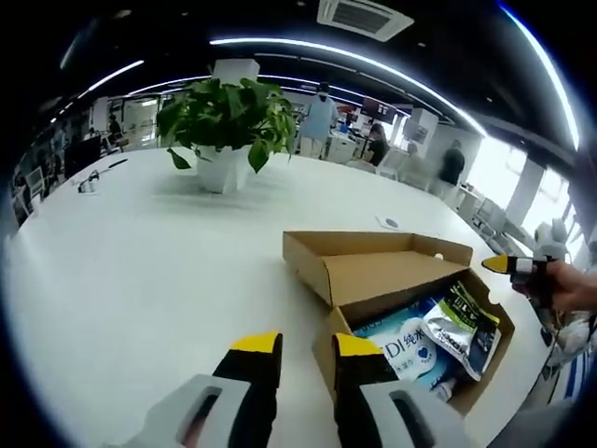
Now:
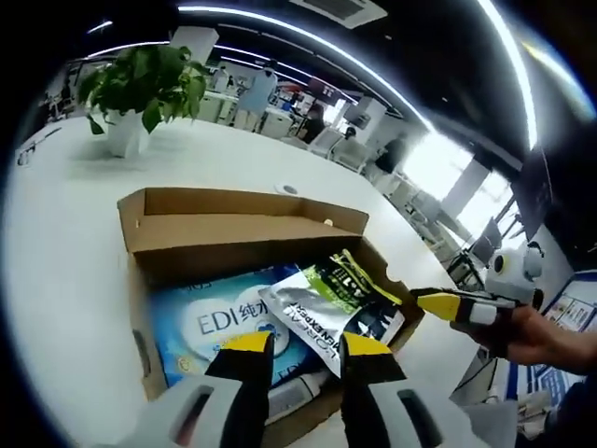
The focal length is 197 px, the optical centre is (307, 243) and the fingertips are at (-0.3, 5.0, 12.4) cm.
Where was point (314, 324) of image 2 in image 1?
[454, 343]
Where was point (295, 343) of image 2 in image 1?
[440, 359]
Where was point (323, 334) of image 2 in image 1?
[460, 350]
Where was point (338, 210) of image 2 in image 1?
[445, 244]
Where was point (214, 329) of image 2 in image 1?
[389, 357]
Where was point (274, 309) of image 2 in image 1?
[430, 335]
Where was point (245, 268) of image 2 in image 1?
[401, 305]
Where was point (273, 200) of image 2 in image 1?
[391, 238]
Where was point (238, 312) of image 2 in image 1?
[403, 341]
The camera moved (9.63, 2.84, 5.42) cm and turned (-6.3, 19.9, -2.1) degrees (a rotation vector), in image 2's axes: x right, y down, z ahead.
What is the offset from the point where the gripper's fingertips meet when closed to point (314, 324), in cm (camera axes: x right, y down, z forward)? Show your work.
In image 1: (454, 343)
Lens distortion: too large to triangulate
Depth ≈ 17.0 cm
Right of the camera ≈ 0.7 cm
Down from the camera ≈ 7.4 cm
From the fingertips = (right, down, depth) − fingertips = (0.7, 7.4, 17.0) − (-0.3, 5.0, 12.4) = (1.0, 2.4, 4.6) cm
Between the fingers? no
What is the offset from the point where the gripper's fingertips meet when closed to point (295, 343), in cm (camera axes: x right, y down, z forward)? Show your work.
In image 1: (440, 359)
Lens distortion: too large to triangulate
Depth ≈ 16.6 cm
Right of the camera ≈ -1.1 cm
Down from the camera ≈ 9.3 cm
From the fingertips = (right, down, depth) − fingertips = (-1.1, 9.3, 16.6) − (-0.3, 5.0, 12.4) = (-0.8, 4.3, 4.2) cm
Between the fingers? no
